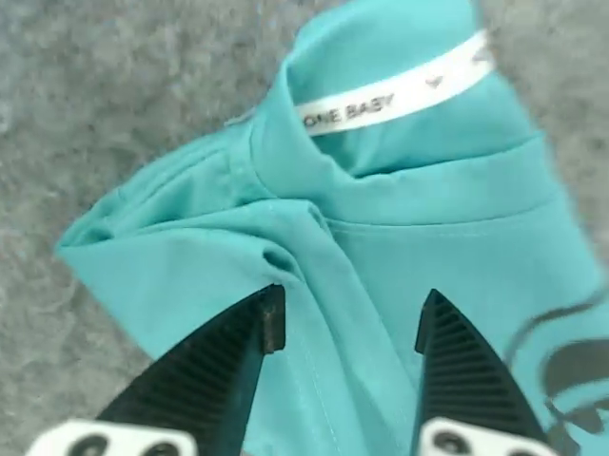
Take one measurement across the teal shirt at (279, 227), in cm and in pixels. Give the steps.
Physical size ≈ 15.7 cm
Opposite edges: (69, 227), (580, 227)
Size in the image = 580 − 69 = 511 px
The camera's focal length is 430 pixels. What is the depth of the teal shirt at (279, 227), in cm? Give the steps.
Distance = focal length × physical size / size in the image = 430 × 15.7 / 511 = 13.2 cm
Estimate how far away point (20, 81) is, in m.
0.125
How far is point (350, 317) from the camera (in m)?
0.134
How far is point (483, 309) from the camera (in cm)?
14.5
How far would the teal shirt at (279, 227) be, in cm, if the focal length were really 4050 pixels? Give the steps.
Distance = focal length × physical size / size in the image = 4050 × 15.7 / 511 = 124.4 cm
